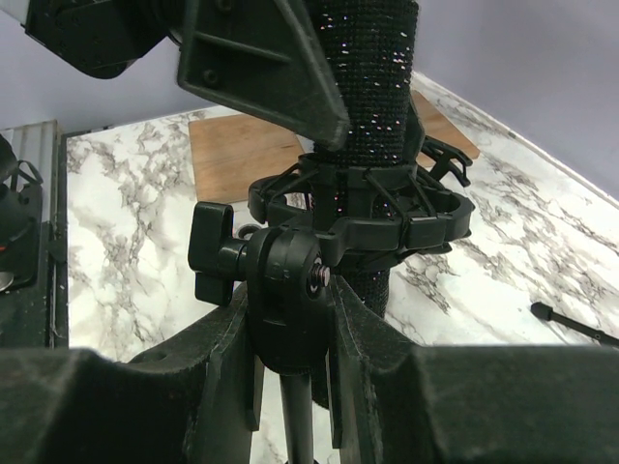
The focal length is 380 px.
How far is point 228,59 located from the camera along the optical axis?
16.8cm

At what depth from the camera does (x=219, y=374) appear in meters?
0.068

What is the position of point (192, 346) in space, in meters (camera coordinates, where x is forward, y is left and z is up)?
(0.080, 0.025, -0.024)

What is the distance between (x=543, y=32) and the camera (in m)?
0.575

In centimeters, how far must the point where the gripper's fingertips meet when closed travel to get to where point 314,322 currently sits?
4.5

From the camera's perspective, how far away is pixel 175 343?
82 mm

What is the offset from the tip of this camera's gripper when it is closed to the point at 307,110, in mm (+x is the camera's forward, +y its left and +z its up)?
(3, -4, 69)

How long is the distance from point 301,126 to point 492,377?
0.136m

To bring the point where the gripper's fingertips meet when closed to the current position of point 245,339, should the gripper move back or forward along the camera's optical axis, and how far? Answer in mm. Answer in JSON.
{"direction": "back", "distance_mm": 54}

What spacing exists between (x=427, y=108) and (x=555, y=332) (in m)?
0.449

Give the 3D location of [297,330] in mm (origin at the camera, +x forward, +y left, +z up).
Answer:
(103, 4, -26)

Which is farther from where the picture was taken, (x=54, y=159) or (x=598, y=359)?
(x=54, y=159)

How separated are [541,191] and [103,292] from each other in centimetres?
60.0

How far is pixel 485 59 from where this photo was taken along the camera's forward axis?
2.259ft

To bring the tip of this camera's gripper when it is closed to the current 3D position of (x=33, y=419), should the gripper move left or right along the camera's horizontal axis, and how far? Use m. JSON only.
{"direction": "left", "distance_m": 0.017}

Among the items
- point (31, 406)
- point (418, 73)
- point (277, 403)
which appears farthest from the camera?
point (418, 73)

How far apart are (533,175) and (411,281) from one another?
30.3 cm

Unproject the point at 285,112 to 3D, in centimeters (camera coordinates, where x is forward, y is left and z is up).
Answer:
(15.9, 1.1, 5.1)

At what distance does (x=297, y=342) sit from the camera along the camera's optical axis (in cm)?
10.4

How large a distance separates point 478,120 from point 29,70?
30.66 inches

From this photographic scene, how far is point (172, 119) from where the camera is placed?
2.272ft

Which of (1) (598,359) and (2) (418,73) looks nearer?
(1) (598,359)

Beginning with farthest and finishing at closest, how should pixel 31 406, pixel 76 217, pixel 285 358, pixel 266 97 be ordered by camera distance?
pixel 76 217
pixel 266 97
pixel 285 358
pixel 31 406

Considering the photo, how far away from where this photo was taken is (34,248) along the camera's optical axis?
0.464m

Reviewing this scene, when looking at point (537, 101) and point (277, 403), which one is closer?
point (277, 403)

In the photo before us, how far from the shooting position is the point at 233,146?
60.7 cm
